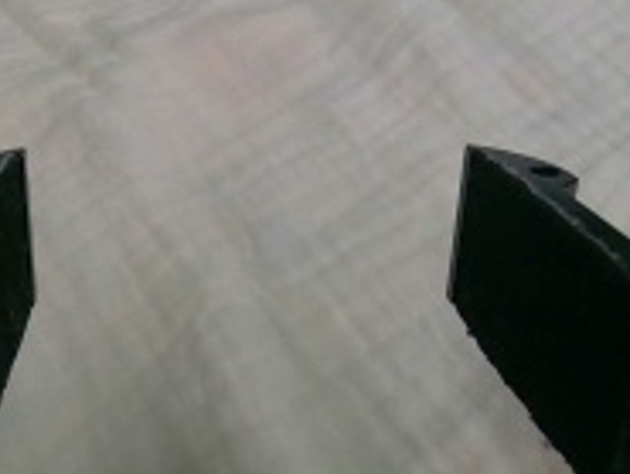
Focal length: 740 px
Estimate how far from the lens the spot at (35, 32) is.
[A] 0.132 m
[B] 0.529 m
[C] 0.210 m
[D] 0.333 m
C

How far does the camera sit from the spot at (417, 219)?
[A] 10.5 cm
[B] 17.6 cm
B

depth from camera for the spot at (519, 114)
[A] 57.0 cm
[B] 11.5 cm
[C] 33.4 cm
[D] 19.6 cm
D

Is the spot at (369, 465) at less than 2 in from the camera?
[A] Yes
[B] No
B

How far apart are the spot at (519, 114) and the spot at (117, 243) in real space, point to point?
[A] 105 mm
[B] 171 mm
A

